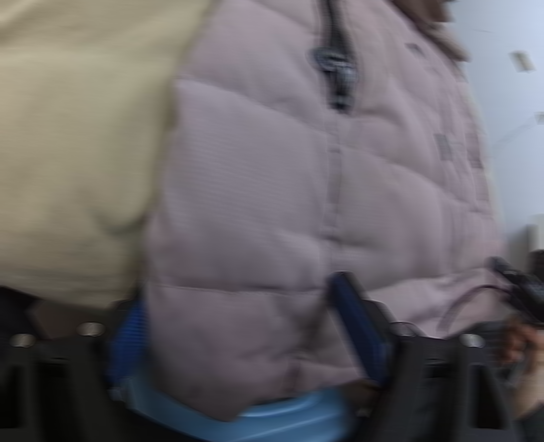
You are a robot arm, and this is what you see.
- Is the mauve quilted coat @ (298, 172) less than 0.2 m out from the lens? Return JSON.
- {"estimate": true}
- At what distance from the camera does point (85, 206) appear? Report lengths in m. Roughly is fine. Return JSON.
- {"estimate_m": 0.08}
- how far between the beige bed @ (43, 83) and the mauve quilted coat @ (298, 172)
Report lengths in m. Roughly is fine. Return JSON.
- {"estimate_m": 0.13}
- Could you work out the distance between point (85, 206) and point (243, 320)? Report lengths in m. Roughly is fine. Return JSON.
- {"estimate_m": 0.08}
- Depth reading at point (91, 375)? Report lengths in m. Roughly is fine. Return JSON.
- {"estimate_m": 0.05}
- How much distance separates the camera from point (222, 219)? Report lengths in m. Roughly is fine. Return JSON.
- {"estimate_m": 0.09}
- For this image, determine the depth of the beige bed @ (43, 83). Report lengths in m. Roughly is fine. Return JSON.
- {"estimate_m": 0.07}
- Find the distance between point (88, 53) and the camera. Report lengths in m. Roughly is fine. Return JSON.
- {"estimate_m": 0.09}
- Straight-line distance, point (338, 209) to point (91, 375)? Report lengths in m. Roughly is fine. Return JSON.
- {"estimate_m": 0.12}
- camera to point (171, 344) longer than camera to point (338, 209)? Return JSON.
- {"estimate": false}
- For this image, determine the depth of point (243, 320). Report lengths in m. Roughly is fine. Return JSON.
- {"estimate_m": 0.10}
